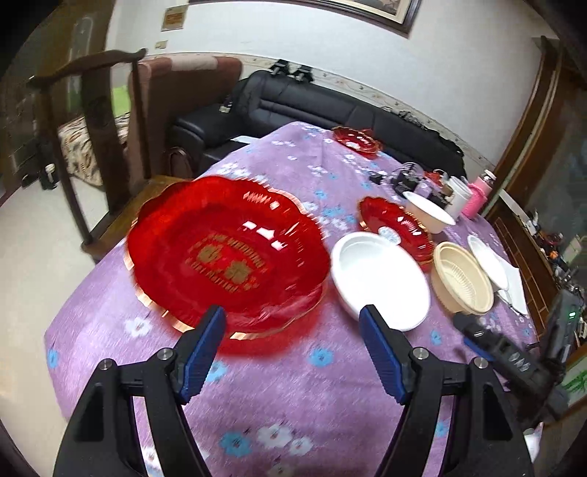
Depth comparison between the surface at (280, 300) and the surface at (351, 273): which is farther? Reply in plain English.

The more distant is the surface at (351, 273).

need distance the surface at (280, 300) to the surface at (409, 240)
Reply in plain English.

roughly 28.3 cm

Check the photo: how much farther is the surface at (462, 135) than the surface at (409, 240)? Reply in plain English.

Around 94.4 cm, I think.

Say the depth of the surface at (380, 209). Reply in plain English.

It's 40.0 cm away.

